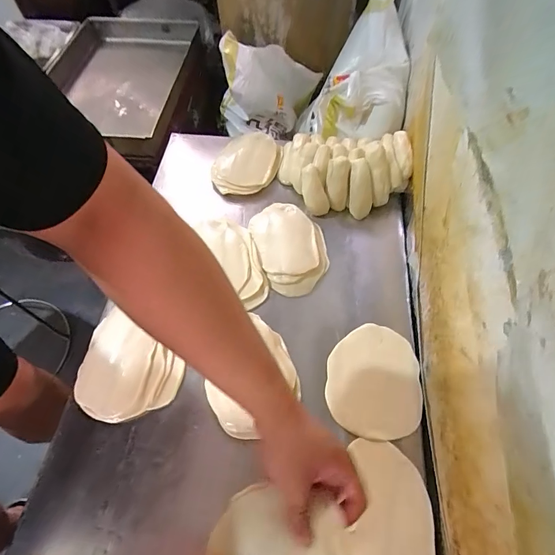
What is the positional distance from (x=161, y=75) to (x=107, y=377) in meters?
1.00

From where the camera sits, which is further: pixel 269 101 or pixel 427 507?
pixel 269 101

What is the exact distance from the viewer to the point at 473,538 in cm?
42.5

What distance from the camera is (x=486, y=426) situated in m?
0.42

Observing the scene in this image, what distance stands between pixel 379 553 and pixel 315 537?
218 mm

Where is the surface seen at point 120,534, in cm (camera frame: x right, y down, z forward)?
(-22.4, 36.5, 50.9)

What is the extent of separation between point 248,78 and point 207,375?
97.2 centimetres

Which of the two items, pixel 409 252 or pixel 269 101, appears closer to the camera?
pixel 409 252

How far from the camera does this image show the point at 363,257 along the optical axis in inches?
30.29

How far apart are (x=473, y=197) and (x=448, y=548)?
0.47 meters

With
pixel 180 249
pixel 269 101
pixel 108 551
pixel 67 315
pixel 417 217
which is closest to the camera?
pixel 180 249

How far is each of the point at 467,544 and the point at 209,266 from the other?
0.46 metres

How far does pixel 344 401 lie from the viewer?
1.984 feet

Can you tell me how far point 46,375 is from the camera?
75.2cm

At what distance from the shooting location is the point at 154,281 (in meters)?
0.33

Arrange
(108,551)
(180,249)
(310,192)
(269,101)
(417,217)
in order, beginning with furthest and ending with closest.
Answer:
(269,101) → (310,192) → (417,217) → (108,551) → (180,249)

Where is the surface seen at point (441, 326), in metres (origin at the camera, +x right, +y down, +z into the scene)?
(0.261, 0.078, 0.569)

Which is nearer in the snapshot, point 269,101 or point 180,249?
point 180,249

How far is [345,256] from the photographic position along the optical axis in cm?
78.1

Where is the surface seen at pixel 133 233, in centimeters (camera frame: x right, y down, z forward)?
(-12.8, -3.9, 31.9)

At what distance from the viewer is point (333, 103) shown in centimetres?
94.2

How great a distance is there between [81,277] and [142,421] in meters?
0.97

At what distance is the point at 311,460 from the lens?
0.38 meters
